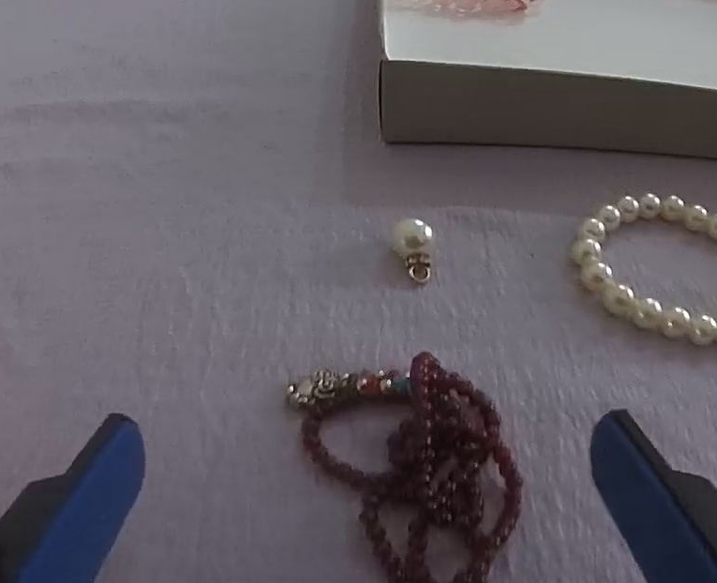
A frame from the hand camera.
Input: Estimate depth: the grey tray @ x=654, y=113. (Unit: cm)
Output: around 18.2 cm
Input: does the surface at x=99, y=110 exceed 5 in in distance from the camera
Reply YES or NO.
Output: YES
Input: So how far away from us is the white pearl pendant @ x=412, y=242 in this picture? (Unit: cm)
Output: around 16.7 cm
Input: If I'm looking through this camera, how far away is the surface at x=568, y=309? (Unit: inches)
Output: around 6.3 in
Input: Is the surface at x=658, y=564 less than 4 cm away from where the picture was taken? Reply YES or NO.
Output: NO
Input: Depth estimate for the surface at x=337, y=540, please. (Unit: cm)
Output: around 12.3 cm
